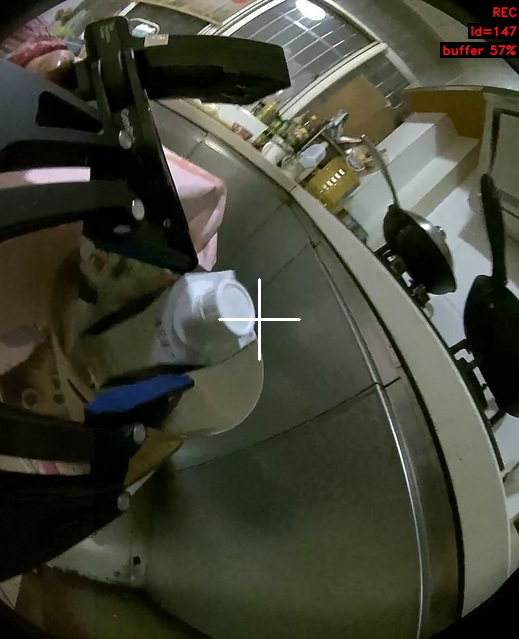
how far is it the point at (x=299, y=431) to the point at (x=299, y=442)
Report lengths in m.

0.016

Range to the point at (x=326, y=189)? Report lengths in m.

0.912

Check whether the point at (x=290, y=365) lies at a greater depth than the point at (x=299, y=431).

Yep.

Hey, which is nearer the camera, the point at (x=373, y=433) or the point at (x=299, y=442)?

point at (x=373, y=433)

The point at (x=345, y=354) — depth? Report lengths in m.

0.290

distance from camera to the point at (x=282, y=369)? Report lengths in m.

0.374

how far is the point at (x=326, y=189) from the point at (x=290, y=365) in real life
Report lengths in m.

0.887

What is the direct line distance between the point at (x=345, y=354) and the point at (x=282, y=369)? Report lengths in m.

0.114

